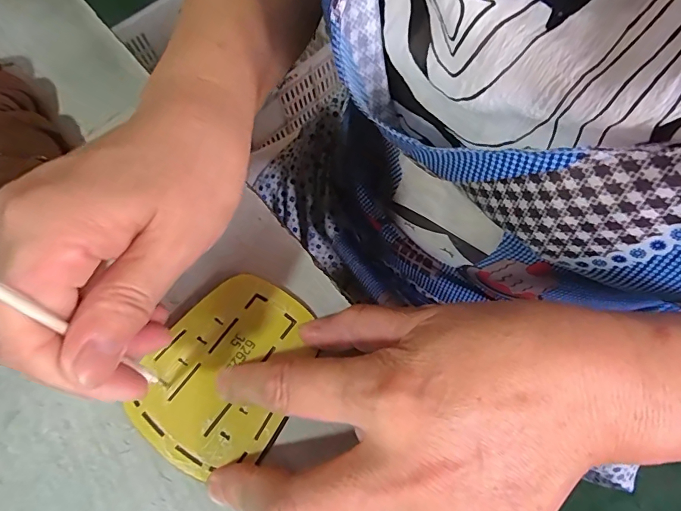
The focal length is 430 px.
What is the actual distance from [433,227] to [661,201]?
0.140 meters

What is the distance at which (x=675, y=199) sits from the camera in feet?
0.458

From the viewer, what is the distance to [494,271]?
26.1 centimetres

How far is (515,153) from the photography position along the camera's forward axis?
0.182 m

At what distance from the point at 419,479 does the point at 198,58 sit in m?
0.196

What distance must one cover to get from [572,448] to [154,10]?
1.174 m

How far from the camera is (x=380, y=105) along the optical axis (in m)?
0.219

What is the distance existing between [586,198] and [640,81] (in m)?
0.050

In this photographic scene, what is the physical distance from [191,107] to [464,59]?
0.361ft

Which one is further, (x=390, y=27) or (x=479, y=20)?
(x=390, y=27)

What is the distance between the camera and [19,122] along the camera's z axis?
0.261 metres

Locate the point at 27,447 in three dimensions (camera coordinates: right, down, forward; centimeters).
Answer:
(-13.5, 8.4, 20.1)

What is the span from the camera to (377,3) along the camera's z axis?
0.188 metres

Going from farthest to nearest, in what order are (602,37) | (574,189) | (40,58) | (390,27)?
1. (40,58)
2. (390,27)
3. (574,189)
4. (602,37)

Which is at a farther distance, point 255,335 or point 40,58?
point 40,58

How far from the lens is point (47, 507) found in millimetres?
190

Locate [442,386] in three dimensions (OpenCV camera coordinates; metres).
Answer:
(0.034, 0.043, 0.138)

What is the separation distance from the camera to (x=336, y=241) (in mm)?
418

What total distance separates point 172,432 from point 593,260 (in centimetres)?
19.8

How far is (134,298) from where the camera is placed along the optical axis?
161mm

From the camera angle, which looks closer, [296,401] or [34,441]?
[296,401]

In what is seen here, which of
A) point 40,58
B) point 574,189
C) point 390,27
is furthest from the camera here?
point 40,58

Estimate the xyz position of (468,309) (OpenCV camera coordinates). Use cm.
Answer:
(4.9, 2.1, 16.0)
